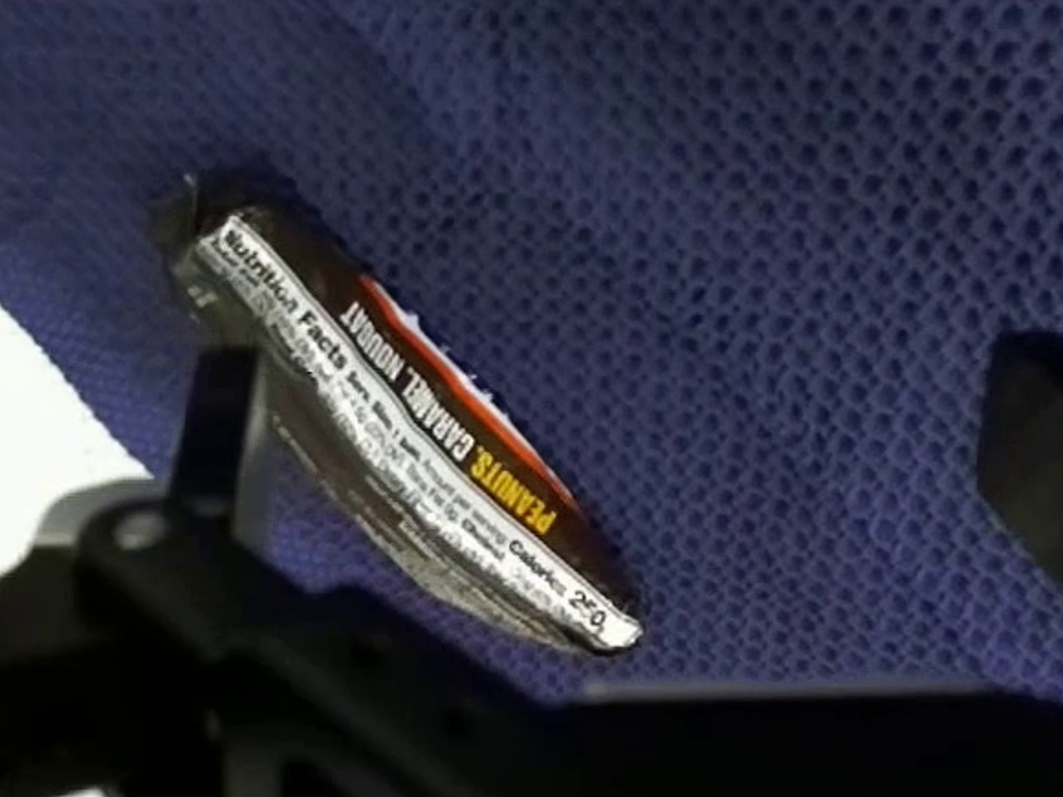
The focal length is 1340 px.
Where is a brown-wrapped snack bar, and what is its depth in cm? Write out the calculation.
Location: (422, 460)
Edges: (172, 200), (607, 651)
Size in pixels = √((607 - 172)² + (651 - 200)²) = 627 px
True size ≈ 12.0 cm
Depth = focal length · true size / size in pixels = 1340 · 12.0 / 627 = 25.6 cm
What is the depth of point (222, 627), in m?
0.098
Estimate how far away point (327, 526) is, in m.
0.297
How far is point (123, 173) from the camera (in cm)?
26.5
